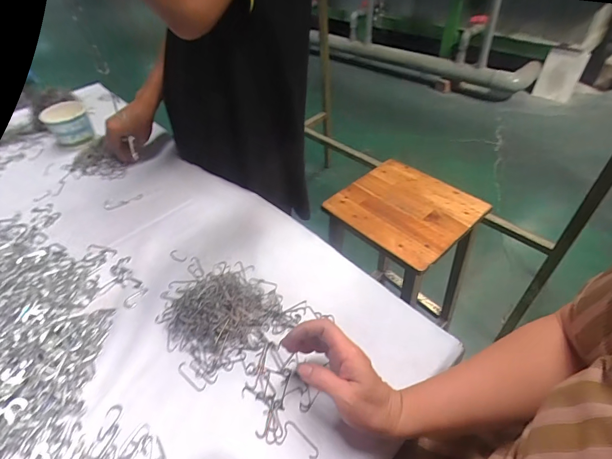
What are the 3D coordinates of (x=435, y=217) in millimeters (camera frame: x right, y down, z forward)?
(298, -28, 821)

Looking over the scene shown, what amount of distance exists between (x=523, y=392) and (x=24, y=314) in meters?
0.59

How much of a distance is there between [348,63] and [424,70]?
54.8 centimetres

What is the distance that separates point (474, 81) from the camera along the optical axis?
2408 mm

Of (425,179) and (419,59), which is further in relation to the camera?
(419,59)

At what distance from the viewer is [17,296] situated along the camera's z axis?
50.6 cm

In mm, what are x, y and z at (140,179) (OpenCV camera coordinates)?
(-324, -97, 698)

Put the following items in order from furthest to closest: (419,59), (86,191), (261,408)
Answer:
(419,59) → (86,191) → (261,408)

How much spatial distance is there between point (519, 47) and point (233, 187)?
232.0 cm

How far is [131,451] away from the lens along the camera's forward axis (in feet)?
1.22

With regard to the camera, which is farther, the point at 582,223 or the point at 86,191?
the point at 582,223

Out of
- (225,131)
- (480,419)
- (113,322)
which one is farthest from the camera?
(225,131)

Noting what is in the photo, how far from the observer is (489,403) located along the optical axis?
330 millimetres

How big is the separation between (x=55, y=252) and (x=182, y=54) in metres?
0.38

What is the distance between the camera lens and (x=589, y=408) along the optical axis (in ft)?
0.71

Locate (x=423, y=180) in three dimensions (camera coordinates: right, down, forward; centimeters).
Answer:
(30.0, -12.4, 90.8)

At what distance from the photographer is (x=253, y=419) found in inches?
15.14

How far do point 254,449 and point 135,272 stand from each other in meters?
0.32

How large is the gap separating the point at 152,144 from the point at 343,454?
72.7 cm

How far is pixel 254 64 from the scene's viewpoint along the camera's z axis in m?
0.51

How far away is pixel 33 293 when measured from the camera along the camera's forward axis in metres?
0.50

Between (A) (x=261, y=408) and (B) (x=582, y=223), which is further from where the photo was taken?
(B) (x=582, y=223)

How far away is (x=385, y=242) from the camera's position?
0.76 meters
